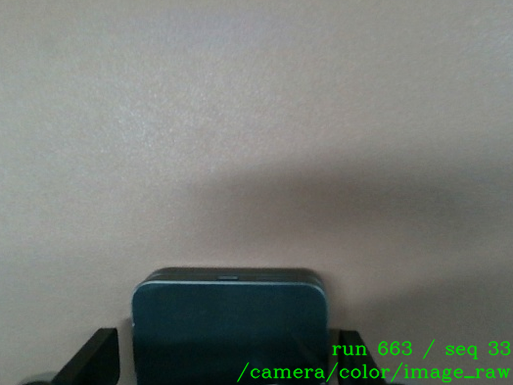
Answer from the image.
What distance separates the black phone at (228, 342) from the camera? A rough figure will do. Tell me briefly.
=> The depth is 0.13 m.
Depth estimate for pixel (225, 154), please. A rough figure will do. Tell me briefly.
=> Roughly 0.14 m from the viewpoint.
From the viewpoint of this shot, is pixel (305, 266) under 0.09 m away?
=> no
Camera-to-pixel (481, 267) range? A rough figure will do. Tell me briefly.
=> 0.14 m, roughly.
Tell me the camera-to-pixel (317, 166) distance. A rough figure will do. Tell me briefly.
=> Somewhere near 0.14 m.
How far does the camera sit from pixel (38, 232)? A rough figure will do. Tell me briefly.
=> Maybe 0.15 m.
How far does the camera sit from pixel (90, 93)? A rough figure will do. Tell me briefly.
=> Around 0.15 m.
